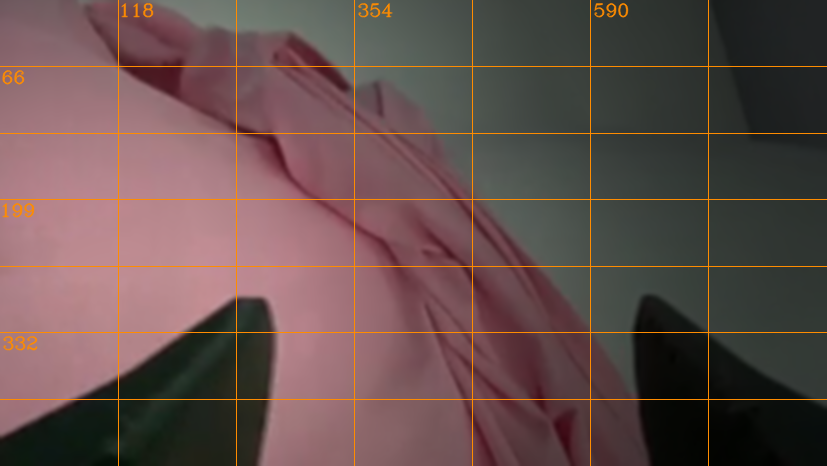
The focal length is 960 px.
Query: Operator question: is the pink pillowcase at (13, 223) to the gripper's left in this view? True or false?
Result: True.
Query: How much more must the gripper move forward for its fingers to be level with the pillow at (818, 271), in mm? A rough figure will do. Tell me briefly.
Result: Approx. 138 millimetres.
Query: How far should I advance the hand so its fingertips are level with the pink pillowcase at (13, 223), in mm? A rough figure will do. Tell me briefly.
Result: Looks like 74 millimetres.
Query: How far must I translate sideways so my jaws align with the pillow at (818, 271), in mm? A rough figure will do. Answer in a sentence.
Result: It comes to 147 millimetres to the right.
